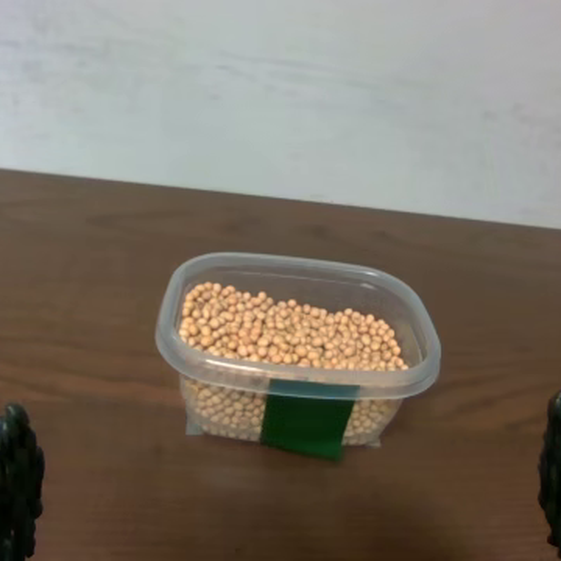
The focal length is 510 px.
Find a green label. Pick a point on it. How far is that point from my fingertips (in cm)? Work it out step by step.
Where the fingertips would meet: pixel (279, 463), depth ≈ 9.5 cm
Green label: pixel (304, 426), depth ≈ 27.7 cm
Forward = object depth − fingertip depth = 27.7 − 9.5 = 18.2 cm
Right of the fingertips ≈ 1.4 cm
Down from the fingertips ≈ 4.6 cm
Distance = √(forward² + right² + down²) = √(18.2² + 1.4² + 4.6²) = 18.8 cm
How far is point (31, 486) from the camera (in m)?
0.093
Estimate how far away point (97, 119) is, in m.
0.562
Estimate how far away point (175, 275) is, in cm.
31.2
